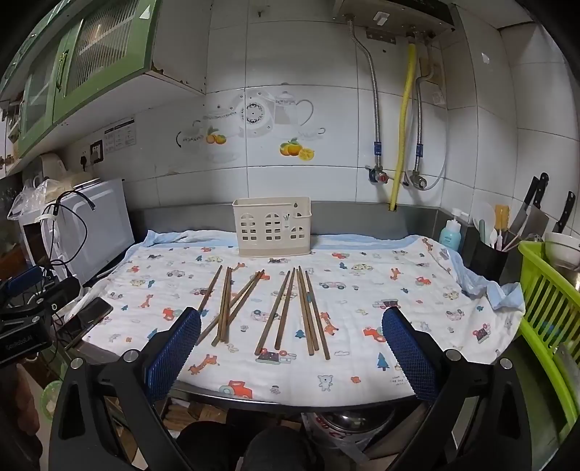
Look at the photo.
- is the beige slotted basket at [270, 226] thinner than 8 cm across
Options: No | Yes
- No
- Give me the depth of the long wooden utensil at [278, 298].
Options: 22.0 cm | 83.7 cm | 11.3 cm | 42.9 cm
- 42.9 cm
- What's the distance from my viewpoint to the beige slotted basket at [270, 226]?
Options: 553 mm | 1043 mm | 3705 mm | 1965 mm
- 553 mm
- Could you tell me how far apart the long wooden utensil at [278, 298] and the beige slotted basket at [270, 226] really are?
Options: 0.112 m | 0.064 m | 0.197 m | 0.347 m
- 0.197 m
